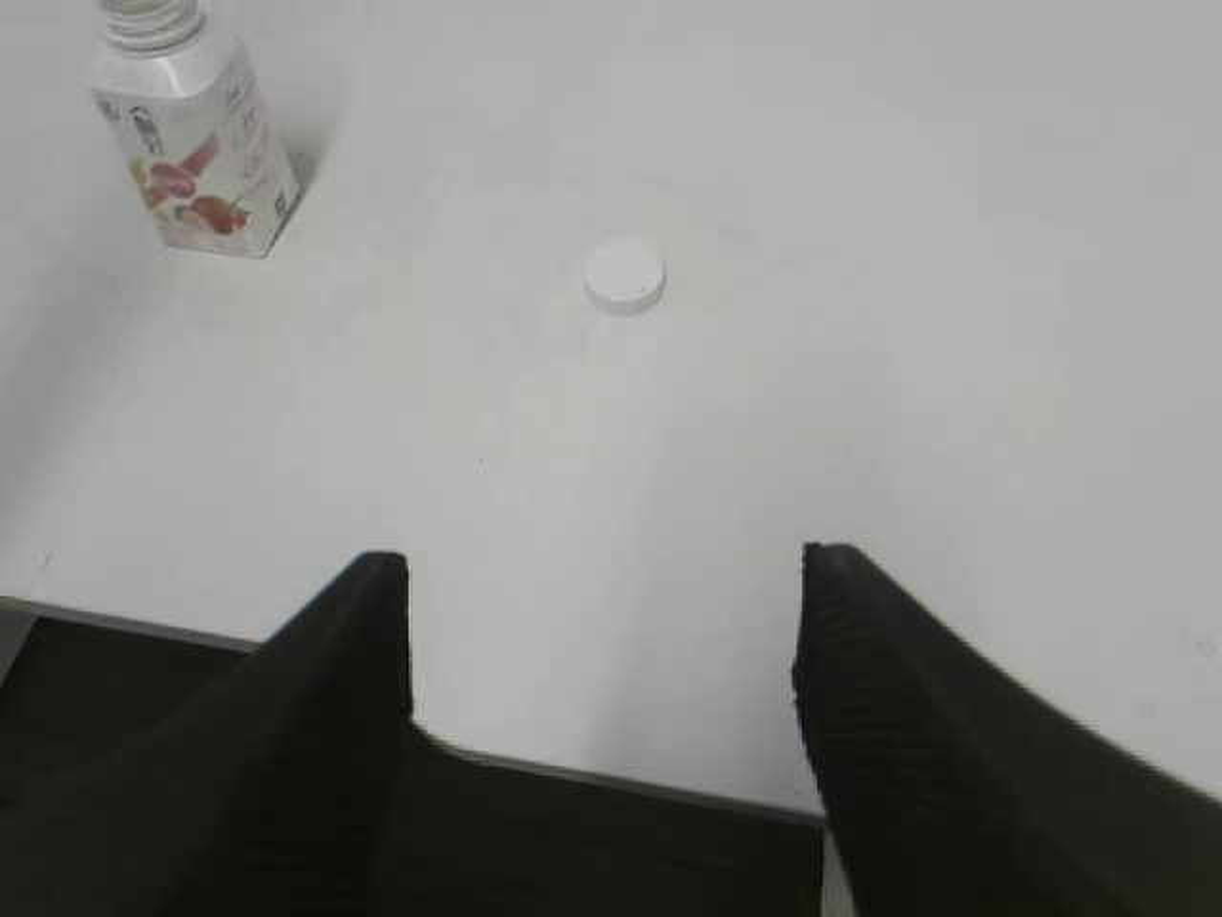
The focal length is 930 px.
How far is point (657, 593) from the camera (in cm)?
31.6
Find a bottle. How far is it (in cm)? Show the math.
Position in the image: (180, 104)
Edges: (123, 151), (260, 97)
Size in the image = √((260 - 123)² + (151 - 97)²) = 147 px
Physical size ≈ 5.3 cm
Distance = focal length × physical size / size in the image = 930 × 5.3 / 147 = 33.5 cm
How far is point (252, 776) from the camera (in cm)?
7.2
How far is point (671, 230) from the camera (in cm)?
41.1
